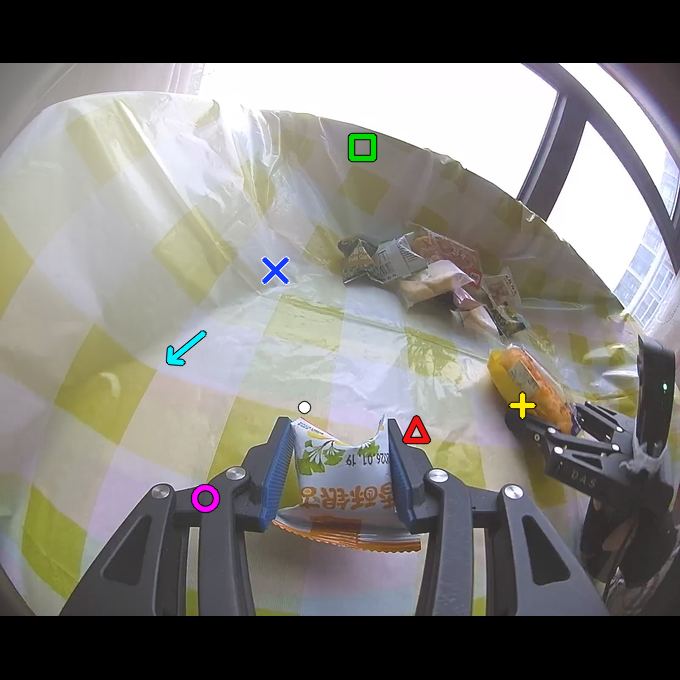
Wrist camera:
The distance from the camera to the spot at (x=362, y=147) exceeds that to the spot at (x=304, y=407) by 104 mm.
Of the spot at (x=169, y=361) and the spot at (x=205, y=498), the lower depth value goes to the spot at (x=205, y=498).
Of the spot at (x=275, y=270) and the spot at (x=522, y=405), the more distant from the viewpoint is the spot at (x=275, y=270).
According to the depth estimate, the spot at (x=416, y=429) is 162 mm from the camera.
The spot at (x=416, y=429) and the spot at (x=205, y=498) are 136 mm apart.
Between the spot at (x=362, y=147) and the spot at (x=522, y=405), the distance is 341 mm.
